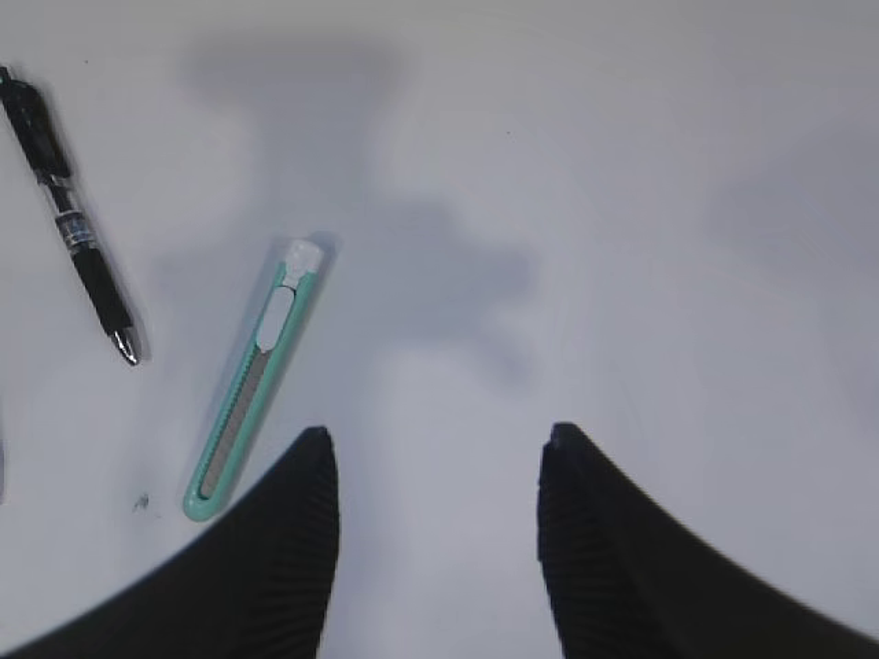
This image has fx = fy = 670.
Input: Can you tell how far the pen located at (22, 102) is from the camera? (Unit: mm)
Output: 300 mm
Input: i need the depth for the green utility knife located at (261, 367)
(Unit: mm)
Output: 291 mm
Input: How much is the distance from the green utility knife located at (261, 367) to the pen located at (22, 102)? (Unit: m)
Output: 0.159 m
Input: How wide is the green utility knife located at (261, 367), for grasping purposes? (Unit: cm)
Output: 1.7 cm
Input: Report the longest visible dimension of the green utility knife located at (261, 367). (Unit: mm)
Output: 128 mm
